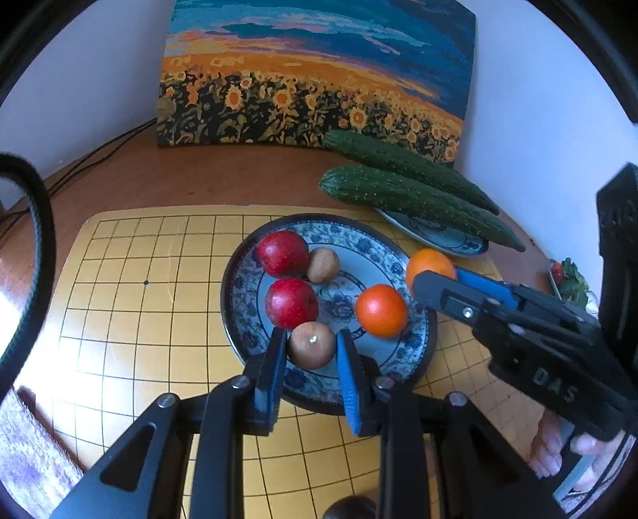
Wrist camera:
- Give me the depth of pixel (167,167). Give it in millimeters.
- That's 229 mm.
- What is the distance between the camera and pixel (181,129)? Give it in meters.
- It's 0.245 m away.
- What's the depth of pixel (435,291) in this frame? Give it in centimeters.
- That's 11.6 cm.
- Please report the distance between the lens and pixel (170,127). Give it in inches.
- That's 9.4 in.
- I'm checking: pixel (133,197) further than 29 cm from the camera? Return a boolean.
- false
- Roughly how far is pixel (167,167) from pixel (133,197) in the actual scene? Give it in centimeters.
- Approximately 6.1 cm.
